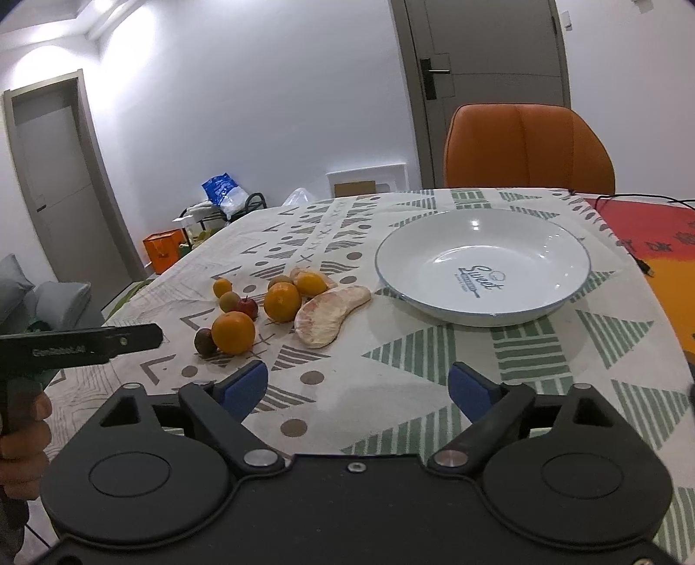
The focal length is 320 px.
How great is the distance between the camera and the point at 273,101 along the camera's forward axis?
1655 millimetres

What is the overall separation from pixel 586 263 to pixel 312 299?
25.8 centimetres

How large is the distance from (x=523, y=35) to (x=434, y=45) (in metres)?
0.50

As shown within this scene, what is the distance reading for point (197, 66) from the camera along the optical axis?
157.7 centimetres

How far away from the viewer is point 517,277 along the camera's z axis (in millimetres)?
293

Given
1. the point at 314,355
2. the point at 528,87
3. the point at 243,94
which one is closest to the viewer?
the point at 314,355

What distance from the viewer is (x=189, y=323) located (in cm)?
34.2

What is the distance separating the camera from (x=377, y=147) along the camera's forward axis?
1691 millimetres

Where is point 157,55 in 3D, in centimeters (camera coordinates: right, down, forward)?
(-142.8, -166.4, 154.0)

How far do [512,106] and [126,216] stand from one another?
112.23 inches

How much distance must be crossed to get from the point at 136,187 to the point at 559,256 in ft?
9.67

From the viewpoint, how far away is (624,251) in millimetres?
264

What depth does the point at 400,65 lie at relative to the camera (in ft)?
4.61

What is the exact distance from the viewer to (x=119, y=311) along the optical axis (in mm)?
400

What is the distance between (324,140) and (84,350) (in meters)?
1.82

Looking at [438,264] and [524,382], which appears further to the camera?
[438,264]

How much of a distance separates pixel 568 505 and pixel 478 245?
0.34 m

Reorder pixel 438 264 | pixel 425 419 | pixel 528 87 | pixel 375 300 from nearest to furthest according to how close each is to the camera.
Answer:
pixel 425 419, pixel 375 300, pixel 438 264, pixel 528 87

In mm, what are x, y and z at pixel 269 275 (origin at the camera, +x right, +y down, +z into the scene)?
(-110, -15, 397)

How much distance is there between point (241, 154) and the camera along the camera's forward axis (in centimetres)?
188.8

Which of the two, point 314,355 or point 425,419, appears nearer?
point 425,419

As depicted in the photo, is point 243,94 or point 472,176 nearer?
point 472,176

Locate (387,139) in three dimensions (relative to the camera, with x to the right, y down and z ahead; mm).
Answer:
(167, -814, 1653)
